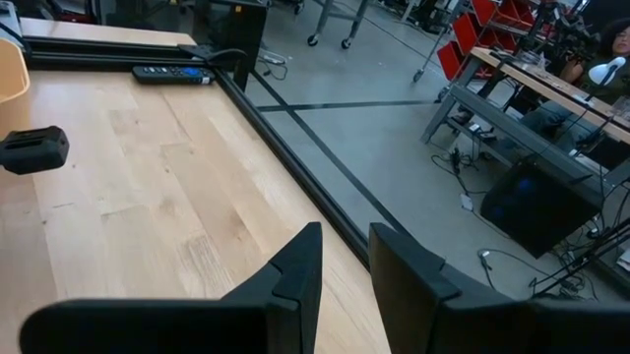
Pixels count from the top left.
depth of pixel (603, 175)
(Unit: cm) Answer in JSON. -> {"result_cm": 196.7}
So how far away from us is pixel (255, 147) in this picture, in cm? Answer in JSON. -> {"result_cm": 51.6}
Between pixel (72, 134) and pixel (192, 241), what's closest to the camera? Answer in JSON. -> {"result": "pixel (192, 241)"}
Tell me the distance from the camera to pixel (513, 189). (Unit: cm) Answer in JSON. -> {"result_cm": 207.3}
What is the depth value of pixel (134, 128), in cm? Answer in JSON. -> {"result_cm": 45.3}
Estimate how far pixel (72, 134) lies from pixel (134, 128) in the physical scene. (Unit: cm) Answer in JSON. -> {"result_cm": 7.3}
Tell me the distance from the camera to pixel (339, 33). (Unit: cm) Answer in JSON. -> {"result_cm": 440.5}
Find the real distance, not the image one, between pixel (339, 33) and pixel (513, 189). (Unit: cm) Answer in JSON. -> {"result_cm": 328.4}
